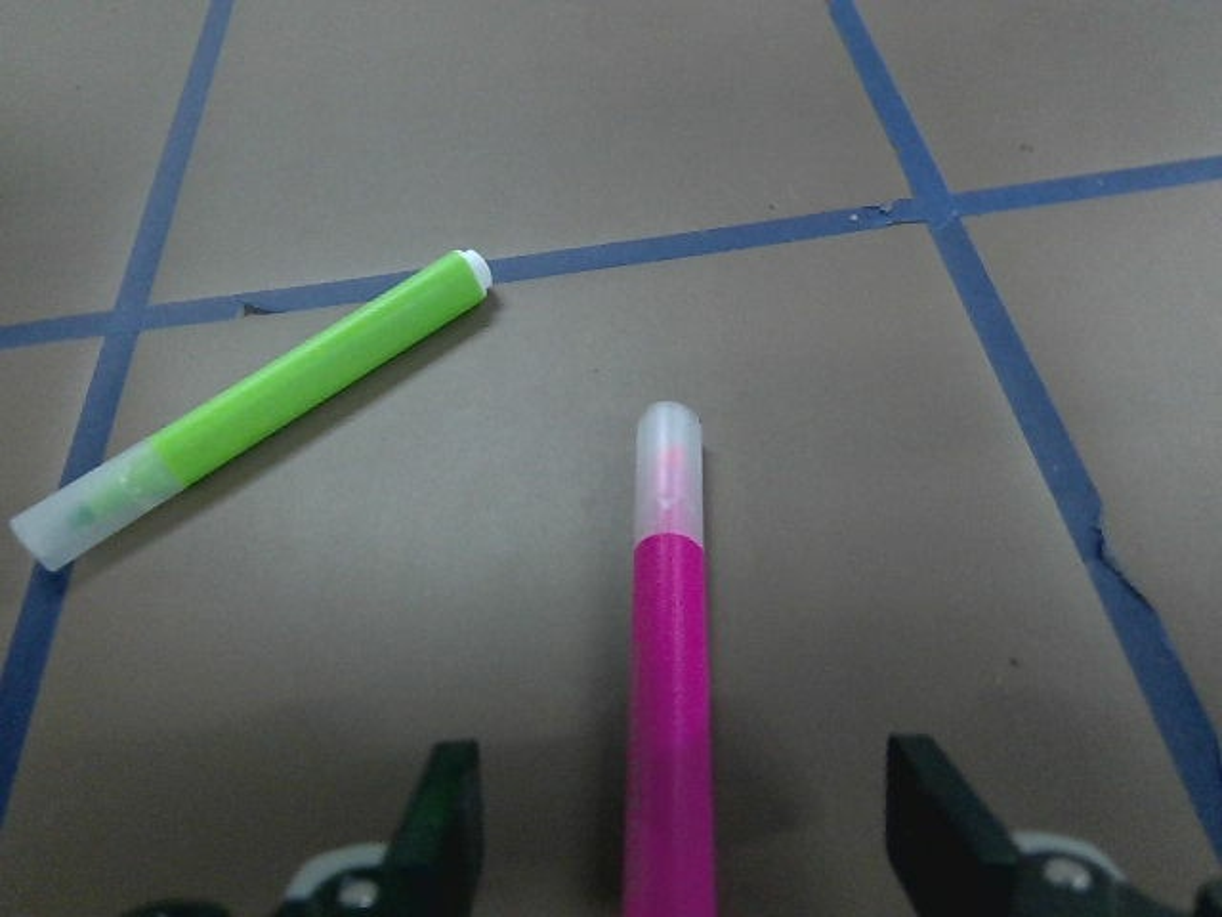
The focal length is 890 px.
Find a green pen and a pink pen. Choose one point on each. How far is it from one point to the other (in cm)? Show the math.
Green pen: pixel (107, 497), depth ≈ 21.2 cm
Pink pen: pixel (669, 841), depth ≈ 15.6 cm
Gap across the image ≈ 14.3 cm
Depth gap = 21.2 - 15.6 = 5.6 cm
Total distance = sqrt(gap across the image^2 + depth gap^2) = sqrt(14.3^2 + 5.6^2) = 15.4 cm
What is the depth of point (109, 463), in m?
0.214
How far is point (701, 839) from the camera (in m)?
0.158
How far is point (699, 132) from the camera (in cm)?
28.8
